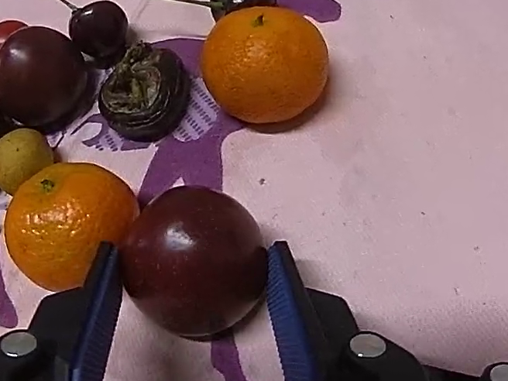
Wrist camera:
Is the dark red plum too wide for fingers limited to a 1 inch opening?
Answer: yes
Express, in the camera's frame, the shift needed to bring the dimpled mandarin at <69, 224> to the location of the dark red plum at <193, 274>: left/right, up/down, forward/back. (Unit: inches) Use signs: + is left and up and forward.
Answer: -1.4, -0.3, -0.7
